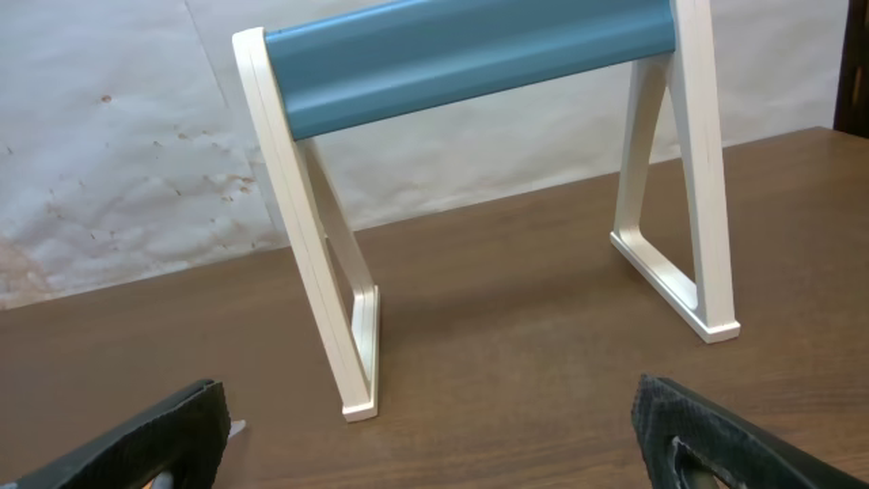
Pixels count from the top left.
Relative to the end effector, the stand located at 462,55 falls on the right.
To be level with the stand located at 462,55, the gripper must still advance 10 in.
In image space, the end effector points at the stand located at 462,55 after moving up.
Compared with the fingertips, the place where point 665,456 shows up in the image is lower.
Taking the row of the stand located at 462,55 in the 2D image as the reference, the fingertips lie below it.
